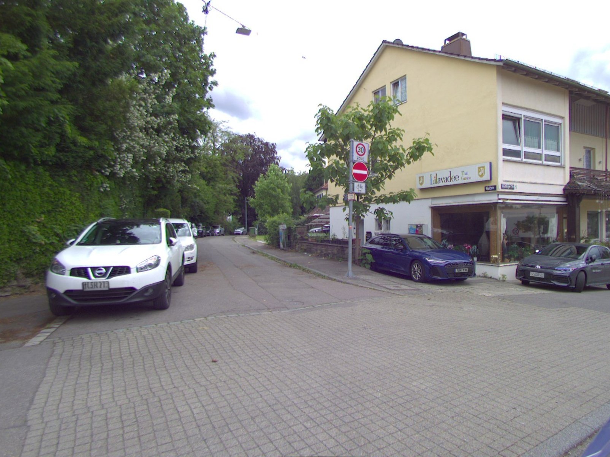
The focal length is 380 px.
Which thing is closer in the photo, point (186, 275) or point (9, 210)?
point (9, 210)

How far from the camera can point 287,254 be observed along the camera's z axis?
18013 millimetres

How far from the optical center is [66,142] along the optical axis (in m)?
8.92

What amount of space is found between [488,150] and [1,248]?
13620mm

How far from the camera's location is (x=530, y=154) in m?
13.6

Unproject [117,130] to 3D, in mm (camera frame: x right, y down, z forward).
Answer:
(-4996, -2543, 10382)

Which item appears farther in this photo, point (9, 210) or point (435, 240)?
point (435, 240)

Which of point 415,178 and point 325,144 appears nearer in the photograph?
point 325,144

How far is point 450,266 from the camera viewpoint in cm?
1084

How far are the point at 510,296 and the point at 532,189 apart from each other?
6.10 meters

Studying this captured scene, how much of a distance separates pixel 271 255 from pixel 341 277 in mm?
7813

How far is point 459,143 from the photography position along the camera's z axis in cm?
1390

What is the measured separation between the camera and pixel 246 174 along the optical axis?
78416 millimetres

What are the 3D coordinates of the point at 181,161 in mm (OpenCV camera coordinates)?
(-4796, -2523, 14994)

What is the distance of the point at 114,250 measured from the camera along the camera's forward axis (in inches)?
252

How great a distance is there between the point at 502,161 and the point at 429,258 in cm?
456

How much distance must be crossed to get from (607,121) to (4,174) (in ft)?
79.7

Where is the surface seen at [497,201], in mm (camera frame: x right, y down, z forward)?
(6594, -877, 12624)

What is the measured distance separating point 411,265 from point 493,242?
3.56 meters

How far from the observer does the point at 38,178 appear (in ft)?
27.7

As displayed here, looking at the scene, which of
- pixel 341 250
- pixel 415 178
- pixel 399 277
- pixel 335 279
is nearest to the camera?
pixel 335 279

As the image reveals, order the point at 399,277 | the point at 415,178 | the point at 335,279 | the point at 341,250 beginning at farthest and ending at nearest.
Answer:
the point at 415,178 → the point at 341,250 → the point at 399,277 → the point at 335,279

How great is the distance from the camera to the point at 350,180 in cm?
1129
